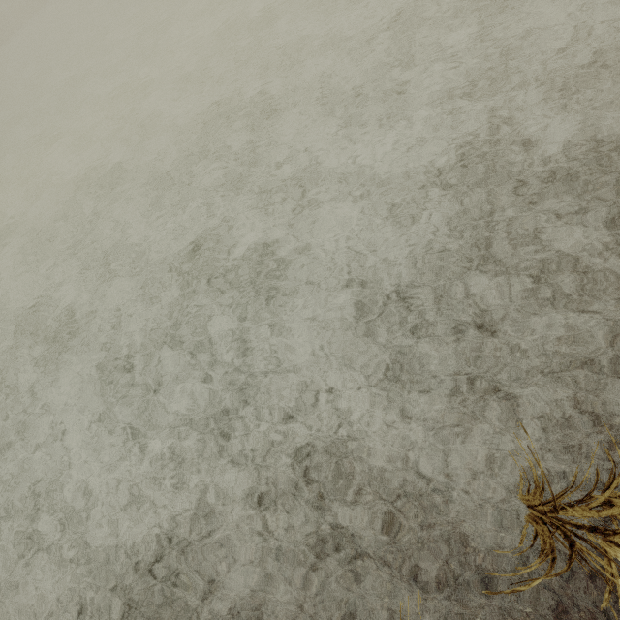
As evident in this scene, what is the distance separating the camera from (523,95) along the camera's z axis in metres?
4.99

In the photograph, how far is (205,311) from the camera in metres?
5.71

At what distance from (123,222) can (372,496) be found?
8.68m

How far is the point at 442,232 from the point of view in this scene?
4543mm

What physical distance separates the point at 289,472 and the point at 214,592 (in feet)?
5.15

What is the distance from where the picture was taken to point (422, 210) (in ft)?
15.8

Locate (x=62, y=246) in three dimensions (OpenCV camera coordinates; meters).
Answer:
(-7.24, -1.86, 9.07)

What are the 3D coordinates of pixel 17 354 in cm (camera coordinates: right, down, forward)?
(-707, 107, 750)

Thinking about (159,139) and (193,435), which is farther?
(159,139)

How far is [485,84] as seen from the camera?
17.7 ft

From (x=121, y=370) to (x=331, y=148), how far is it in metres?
5.99

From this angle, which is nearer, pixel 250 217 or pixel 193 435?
pixel 193 435

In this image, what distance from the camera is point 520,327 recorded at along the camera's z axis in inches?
143

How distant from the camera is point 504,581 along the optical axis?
2799 mm

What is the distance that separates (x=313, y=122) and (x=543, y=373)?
6.50 metres

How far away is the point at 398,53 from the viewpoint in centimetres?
674

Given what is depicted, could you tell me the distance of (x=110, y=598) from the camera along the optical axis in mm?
4125

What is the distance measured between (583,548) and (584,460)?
4.74ft

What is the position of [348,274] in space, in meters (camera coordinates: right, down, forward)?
(0.60, -0.55, 4.86)

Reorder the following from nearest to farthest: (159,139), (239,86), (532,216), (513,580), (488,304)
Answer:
1. (513,580)
2. (488,304)
3. (532,216)
4. (239,86)
5. (159,139)

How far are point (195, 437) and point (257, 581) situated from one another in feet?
6.54

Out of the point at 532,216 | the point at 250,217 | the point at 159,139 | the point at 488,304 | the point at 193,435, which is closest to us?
the point at 488,304

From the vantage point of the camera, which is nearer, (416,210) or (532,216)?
(532,216)
